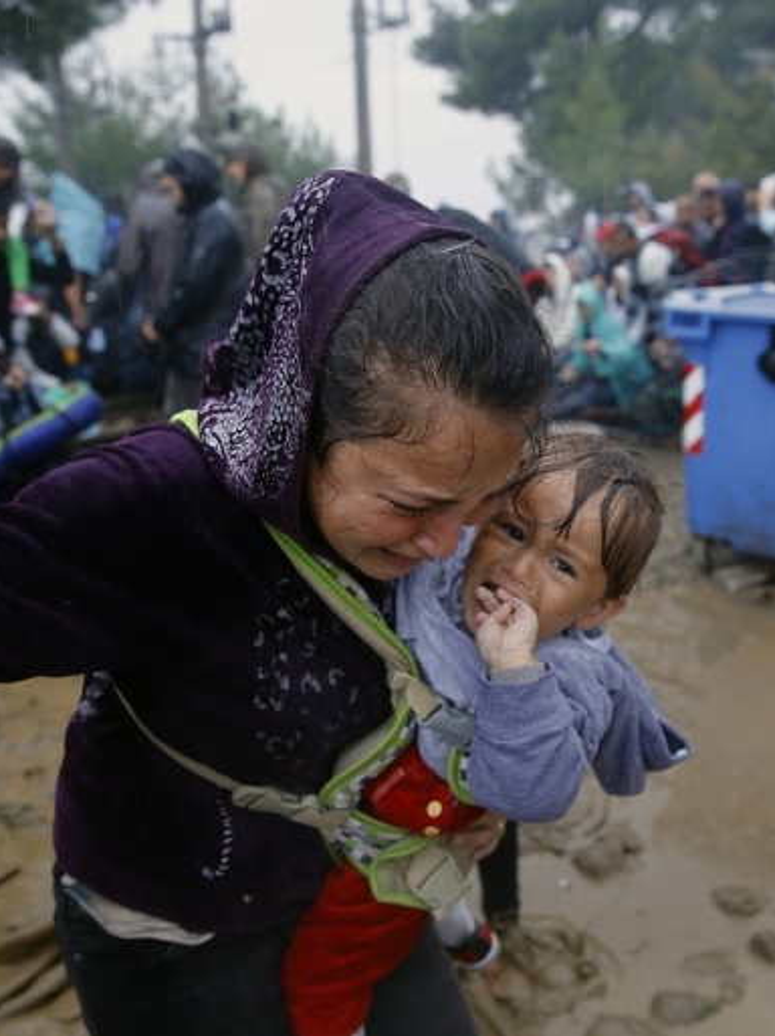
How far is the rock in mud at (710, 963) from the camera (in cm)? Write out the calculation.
Endpoints: (679, 964), (735, 964)
True span ≈ 14.7 cm
Apparent span = 735 - 679 = 56 px
Focal length ≈ 1040 px
Depth = focal length * true span / apparent span = 1040 * 14.7 / 56 = 273.0 cm
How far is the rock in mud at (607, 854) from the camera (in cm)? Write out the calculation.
Endpoints: (581, 871), (636, 833)
True span ≈ 20.8 cm
Apparent span = sqrt((636 - 581)^2 + (871 - 833)^2) = 67 px
Depth = focal length * true span / apparent span = 1040 * 20.8 / 67 = 322.9 cm
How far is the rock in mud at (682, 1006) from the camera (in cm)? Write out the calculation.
Endpoints: (651, 1001), (721, 1006)
True span ≈ 17.4 cm
Apparent span = sqrt((721 - 651)^2 + (1006 - 1001)^2) = 70 px
Depth = focal length * true span / apparent span = 1040 * 17.4 / 70 = 258.5 cm
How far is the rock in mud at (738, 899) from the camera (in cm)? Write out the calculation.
Endpoints: (712, 899), (764, 902)
True span ≈ 15.1 cm
Apparent span = sqrt((764 - 712)^2 + (902 - 899)^2) = 52 px
Depth = focal length * true span / apparent span = 1040 * 15.1 / 52 = 302.0 cm
